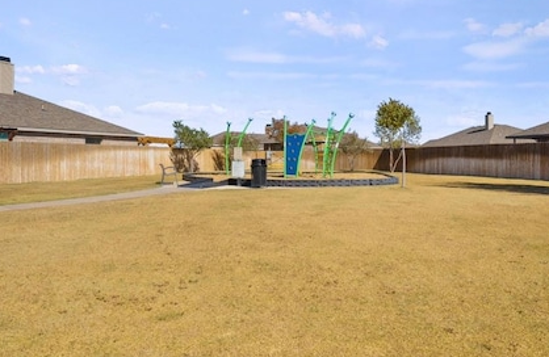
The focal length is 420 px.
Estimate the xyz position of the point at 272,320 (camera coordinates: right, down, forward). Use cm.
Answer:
(0, 134, 401)

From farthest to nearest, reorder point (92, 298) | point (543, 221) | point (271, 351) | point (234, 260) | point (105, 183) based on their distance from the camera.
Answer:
point (105, 183) → point (543, 221) → point (234, 260) → point (92, 298) → point (271, 351)

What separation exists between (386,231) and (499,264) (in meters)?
2.77

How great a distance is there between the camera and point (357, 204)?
12760mm

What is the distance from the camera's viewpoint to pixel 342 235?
7.94 m

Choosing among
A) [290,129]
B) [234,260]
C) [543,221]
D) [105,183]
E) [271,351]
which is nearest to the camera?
[271,351]

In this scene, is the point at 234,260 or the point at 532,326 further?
the point at 234,260

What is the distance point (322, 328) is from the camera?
12.4 feet

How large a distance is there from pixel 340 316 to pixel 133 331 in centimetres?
189

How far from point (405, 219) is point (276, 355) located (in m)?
6.99

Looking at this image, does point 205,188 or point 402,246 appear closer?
point 402,246

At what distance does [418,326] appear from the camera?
3734mm

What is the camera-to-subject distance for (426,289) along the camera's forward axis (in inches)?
185

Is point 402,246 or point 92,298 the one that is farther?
point 402,246

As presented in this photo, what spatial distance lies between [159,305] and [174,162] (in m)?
30.0

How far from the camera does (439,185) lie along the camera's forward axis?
66.3ft

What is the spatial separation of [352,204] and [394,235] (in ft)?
16.4

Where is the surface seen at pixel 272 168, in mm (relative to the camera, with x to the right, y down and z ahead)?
(-30, -797, 33757)

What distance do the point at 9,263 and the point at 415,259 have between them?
5.89 meters

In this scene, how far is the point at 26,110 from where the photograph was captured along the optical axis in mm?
30507

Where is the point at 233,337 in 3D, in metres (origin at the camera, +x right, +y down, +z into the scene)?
(-0.34, 1.36, 3.68)

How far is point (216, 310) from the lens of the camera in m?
4.37

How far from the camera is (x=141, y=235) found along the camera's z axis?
8.45m
